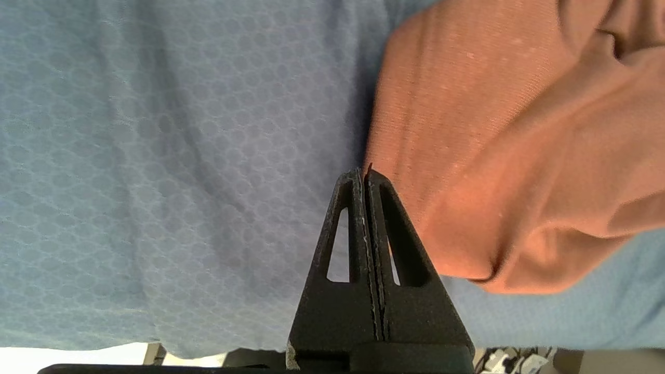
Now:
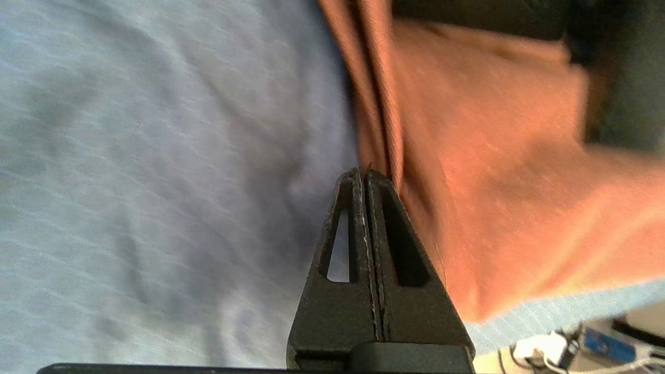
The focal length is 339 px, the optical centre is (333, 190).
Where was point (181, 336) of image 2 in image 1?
hidden
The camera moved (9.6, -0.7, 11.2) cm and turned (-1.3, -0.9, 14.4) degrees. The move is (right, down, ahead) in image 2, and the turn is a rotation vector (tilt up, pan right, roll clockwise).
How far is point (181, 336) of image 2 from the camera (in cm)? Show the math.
In image 1: hidden, so can't triangulate
Depth ≈ 11.9 cm
